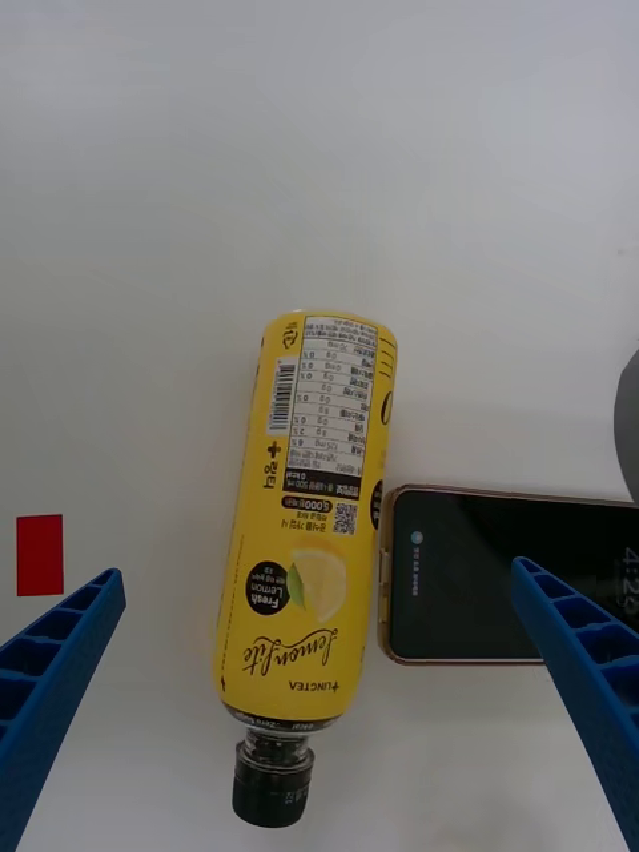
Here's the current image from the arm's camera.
what depth is the black smartphone at
A. 0.242 metres
B. 0.172 metres
A. 0.242 metres
For a 0.03 metres opening, is the yellow label narrow enough?
A. No
B. Yes
A. No
What's the as-the-crow-flies distance from the yellow label at pixel (313, 533) to the black smartphone at pixel (469, 575)?
A. 0.049 metres
B. 0.157 metres
C. 0.088 metres
D. 0.028 metres
C. 0.088 metres
The yellow label: how long?
A. 0.337 metres
B. 0.159 metres
B. 0.159 metres
